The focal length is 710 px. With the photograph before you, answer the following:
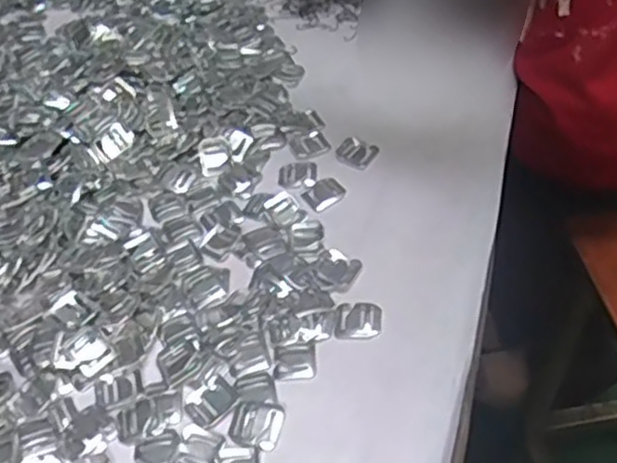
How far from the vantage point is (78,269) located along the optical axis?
59.1 centimetres

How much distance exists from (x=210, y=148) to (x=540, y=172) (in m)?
0.37

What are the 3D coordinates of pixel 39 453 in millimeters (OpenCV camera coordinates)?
(-182, 150, 485)

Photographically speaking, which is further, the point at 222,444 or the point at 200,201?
the point at 200,201

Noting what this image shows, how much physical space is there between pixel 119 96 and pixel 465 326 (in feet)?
1.33

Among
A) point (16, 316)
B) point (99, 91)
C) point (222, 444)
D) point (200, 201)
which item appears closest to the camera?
point (222, 444)

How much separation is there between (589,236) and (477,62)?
0.22 metres

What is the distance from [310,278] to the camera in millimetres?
562

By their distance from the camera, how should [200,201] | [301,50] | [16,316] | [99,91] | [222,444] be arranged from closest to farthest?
[222,444] < [16,316] < [200,201] < [99,91] < [301,50]

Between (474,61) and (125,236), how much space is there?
39.3 cm

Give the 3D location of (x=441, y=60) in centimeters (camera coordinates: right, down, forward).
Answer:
(14.3, -18.3, 75.2)

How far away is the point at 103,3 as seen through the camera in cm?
87.6

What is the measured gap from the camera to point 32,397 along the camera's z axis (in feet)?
1.71

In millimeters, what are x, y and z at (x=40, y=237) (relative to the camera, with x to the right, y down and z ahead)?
(-227, 5, 607)

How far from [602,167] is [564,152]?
4.2 centimetres

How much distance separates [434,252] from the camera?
56.5 cm

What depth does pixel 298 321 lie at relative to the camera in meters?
0.53

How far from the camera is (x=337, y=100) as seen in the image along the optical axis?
28.39 inches

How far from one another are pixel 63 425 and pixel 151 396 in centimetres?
6.4

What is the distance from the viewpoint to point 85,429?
0.50m

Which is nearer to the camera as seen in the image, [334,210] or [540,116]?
[334,210]

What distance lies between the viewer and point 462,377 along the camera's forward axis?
49.4 centimetres

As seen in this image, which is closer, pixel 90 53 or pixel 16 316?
pixel 16 316
